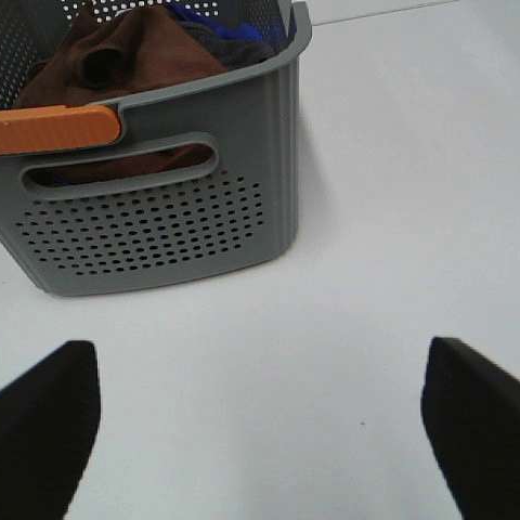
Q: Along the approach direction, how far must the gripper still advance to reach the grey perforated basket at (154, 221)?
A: In the pointing direction, the distance still to close between the jaws and the grey perforated basket is 256 mm.
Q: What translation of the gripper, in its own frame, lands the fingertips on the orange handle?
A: Seen from the gripper's frame, the fingertips reach the orange handle by moving 132 mm left, 24 mm up and 196 mm forward.
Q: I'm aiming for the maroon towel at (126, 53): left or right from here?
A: Measured against the claw, the maroon towel lies left.
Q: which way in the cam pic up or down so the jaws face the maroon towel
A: As shown by the wrist cam, the gripper reaches the maroon towel in aim by moving up.
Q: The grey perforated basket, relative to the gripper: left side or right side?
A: Horizontally, the grey perforated basket is offset from the gripper to the left.
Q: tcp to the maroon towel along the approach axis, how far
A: Only counting the approach direction, the maroon towel is forward of the fingertip plane by 364 mm.
